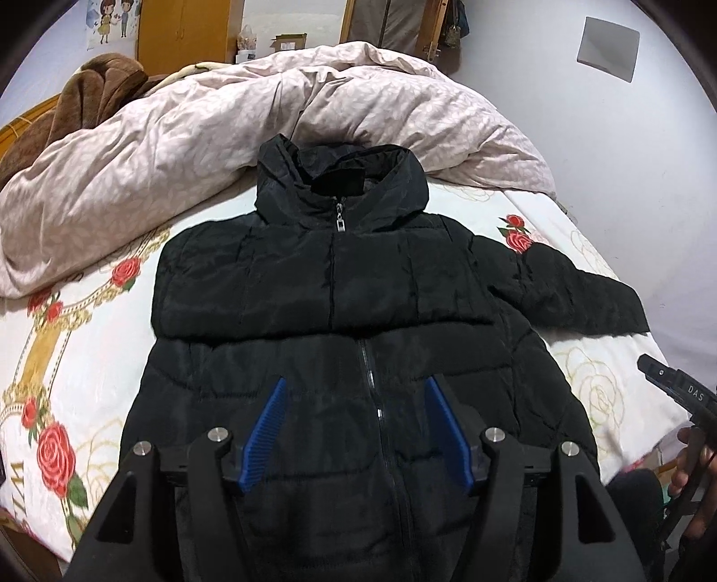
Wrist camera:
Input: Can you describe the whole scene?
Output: A dark puffer jacket lies on a bed with a patterned sheet, one sleeve stretched out to the right, and a bunched-up pale quilt lies behind it. Black gripper jaws with blue pads reach in from the bottom, and a hand holds a black device at the right edge. Beyond the bed are a pale wall and some wooden furniture.
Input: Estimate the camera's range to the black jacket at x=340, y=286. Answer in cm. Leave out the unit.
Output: 28.8
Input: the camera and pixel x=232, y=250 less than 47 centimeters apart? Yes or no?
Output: yes
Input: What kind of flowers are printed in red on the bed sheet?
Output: Red roses with green leaves.
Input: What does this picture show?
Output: A black padded jacket is laid out on a bed, with dark gripper jaws in the foreground.
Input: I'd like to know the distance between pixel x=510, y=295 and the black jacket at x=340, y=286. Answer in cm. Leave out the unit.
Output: 23.8
